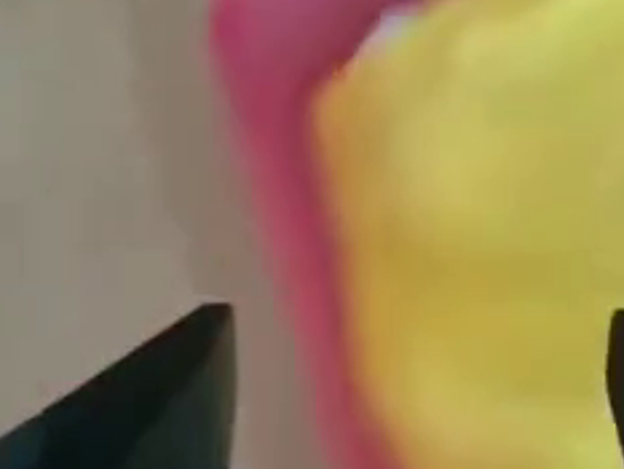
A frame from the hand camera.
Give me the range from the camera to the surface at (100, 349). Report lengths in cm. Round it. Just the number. 39
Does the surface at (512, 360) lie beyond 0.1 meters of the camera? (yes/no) Yes
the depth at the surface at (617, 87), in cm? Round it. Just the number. 27
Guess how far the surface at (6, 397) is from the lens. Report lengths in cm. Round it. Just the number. 40
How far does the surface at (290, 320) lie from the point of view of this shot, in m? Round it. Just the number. 0.37
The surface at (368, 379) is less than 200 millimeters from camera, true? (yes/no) No
